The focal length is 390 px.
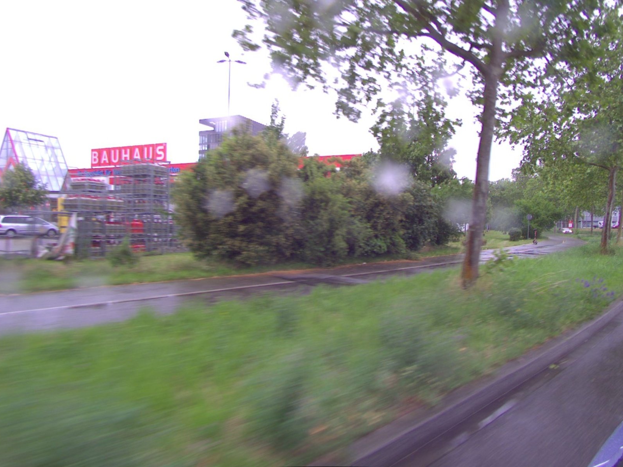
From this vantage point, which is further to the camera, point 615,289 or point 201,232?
point 201,232

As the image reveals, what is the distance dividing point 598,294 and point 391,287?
12.4 ft

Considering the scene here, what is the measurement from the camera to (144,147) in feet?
194

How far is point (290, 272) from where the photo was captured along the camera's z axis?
36.1ft

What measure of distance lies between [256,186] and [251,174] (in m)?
0.36

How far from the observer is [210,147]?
1139cm

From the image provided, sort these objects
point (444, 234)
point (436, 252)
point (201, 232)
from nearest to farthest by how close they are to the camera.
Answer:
point (201, 232) → point (436, 252) → point (444, 234)

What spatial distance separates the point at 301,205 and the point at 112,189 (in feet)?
35.4

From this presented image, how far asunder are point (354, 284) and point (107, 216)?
12.9m

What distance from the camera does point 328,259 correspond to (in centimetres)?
1293

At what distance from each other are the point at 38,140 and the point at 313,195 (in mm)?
71018

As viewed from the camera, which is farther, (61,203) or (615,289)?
(61,203)

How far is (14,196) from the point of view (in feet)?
121

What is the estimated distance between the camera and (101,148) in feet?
210

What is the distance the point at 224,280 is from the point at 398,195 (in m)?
8.19

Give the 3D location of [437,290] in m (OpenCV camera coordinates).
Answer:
(2.37, 1.03, 7.20)

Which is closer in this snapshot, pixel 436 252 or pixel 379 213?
pixel 379 213

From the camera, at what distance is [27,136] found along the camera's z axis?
214ft

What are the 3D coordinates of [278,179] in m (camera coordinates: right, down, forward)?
(-0.97, -1.55, 11.48)

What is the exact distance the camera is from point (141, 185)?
18845mm

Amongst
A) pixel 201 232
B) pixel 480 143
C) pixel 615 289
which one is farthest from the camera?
pixel 201 232

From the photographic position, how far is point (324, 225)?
41.9 ft

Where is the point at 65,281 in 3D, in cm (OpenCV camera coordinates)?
(-517, 98, 838)
